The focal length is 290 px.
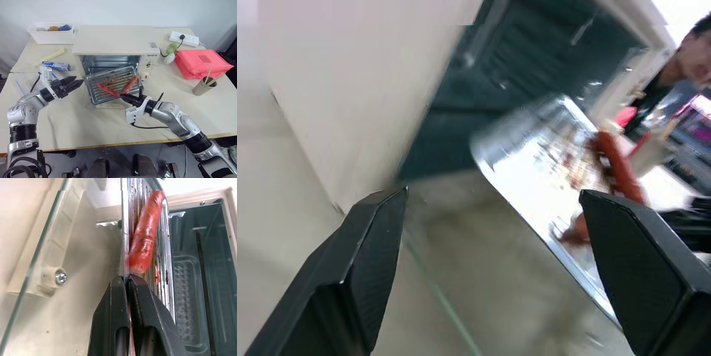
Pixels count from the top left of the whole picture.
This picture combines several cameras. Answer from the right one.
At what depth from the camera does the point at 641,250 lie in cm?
6.8

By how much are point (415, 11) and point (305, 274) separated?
9.4 cm

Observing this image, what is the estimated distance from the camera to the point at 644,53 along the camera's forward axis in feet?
0.938

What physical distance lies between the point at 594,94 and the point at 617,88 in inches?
1.29

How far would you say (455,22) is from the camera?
10.2cm

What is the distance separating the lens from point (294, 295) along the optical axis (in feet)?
0.189

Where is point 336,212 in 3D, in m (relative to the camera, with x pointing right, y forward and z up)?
(-0.086, 0.183, -0.021)

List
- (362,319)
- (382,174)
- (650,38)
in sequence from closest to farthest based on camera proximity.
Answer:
(362,319)
(382,174)
(650,38)

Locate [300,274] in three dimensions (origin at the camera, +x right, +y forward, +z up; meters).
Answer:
(-0.036, 0.060, -0.020)

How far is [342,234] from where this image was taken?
0.219 feet

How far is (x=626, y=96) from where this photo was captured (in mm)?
326

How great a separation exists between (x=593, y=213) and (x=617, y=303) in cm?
2.8

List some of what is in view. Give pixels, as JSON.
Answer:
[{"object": "tray", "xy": [548, 162]}, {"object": "person", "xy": [696, 52]}]

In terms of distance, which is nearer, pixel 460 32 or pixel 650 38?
pixel 460 32

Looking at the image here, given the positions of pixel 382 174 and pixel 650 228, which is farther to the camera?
pixel 382 174

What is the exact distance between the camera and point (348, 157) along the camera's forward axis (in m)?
0.158

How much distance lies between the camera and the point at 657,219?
0.240 feet

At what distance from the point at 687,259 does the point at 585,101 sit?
27.0cm
